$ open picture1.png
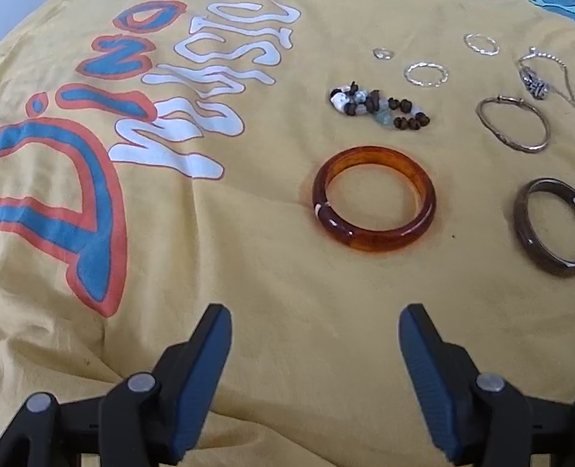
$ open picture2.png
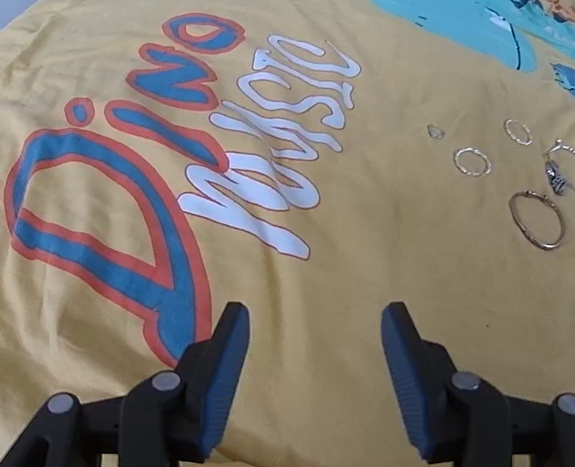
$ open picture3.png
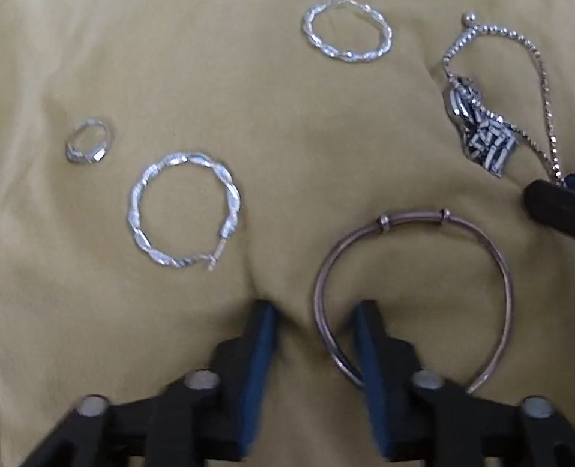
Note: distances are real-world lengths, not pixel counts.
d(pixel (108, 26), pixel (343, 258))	15.1cm
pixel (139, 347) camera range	10.2cm
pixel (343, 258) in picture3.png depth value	11.5cm
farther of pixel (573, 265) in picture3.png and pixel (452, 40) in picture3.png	pixel (452, 40) in picture3.png
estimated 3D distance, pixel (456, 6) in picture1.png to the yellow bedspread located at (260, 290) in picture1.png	41.5cm
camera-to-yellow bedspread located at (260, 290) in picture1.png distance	19.2cm
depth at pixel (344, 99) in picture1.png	26.8cm
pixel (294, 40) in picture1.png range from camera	32.7cm
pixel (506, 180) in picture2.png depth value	32.4cm
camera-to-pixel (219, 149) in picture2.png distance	28.7cm
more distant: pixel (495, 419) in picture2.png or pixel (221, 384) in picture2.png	pixel (221, 384) in picture2.png
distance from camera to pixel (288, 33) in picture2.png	39.9cm
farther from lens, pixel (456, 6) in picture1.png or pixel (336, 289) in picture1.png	pixel (456, 6) in picture1.png
